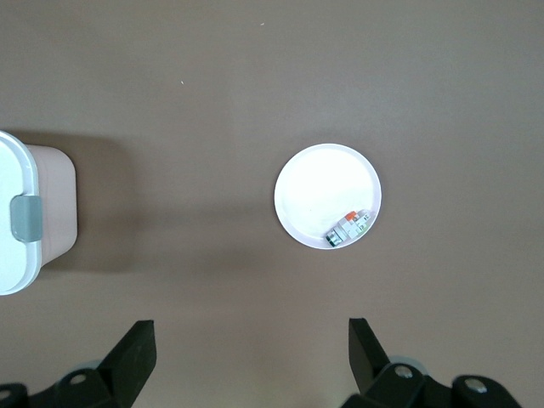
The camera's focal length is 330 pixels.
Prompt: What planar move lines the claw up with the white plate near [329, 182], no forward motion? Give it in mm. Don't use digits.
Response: Right one hundred twelve millimetres; up fifty-two millimetres.

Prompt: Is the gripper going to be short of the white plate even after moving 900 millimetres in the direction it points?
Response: No.

